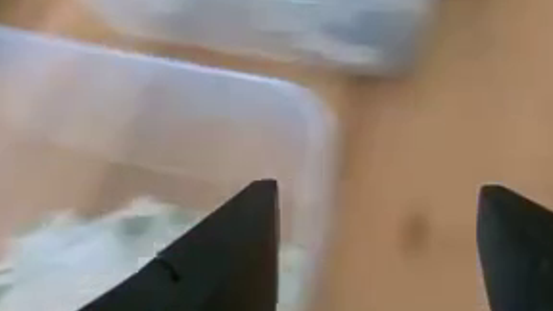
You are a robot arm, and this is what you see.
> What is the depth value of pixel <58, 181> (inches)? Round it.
about 12 inches
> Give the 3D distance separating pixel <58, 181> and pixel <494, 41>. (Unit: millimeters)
about 223 millimeters
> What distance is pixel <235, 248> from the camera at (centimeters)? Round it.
about 8 centimeters
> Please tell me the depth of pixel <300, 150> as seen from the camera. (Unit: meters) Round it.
about 0.29 meters
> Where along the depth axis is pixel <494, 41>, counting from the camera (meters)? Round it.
about 0.30 meters
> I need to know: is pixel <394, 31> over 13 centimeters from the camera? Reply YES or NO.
YES
